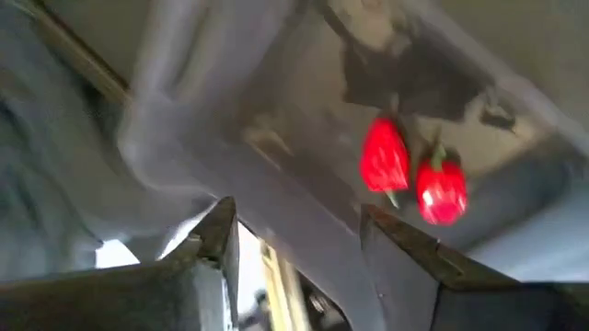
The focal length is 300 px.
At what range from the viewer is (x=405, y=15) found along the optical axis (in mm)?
149

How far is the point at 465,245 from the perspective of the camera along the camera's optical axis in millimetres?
192

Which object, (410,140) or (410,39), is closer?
(410,39)

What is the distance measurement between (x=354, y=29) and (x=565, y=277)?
17.4cm

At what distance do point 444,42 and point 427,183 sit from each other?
7.7cm

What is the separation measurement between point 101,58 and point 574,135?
333 millimetres

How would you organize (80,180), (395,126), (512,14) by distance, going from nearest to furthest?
(512,14) → (395,126) → (80,180)

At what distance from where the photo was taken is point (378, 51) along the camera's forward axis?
0.532 feet

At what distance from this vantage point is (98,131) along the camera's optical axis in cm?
32.1

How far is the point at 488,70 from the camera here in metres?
0.146

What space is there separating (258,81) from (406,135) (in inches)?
4.02

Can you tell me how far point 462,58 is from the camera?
0.148m

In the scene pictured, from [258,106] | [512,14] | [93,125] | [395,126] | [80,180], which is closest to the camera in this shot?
[512,14]

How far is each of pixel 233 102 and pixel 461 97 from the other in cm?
14.9

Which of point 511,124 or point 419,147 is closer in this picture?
point 511,124

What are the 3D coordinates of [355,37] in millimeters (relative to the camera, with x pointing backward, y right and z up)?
(-164, 34, 70)

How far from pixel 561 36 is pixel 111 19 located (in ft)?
0.941

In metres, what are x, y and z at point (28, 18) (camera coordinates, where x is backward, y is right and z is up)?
(-0.250, -0.223, 0.123)

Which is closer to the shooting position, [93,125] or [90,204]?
[93,125]

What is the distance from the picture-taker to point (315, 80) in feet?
0.607

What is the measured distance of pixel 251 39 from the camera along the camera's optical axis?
0.176 metres

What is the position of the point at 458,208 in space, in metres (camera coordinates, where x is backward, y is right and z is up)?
(-0.170, 0.094, -0.025)

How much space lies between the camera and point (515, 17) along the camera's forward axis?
0.440 feet
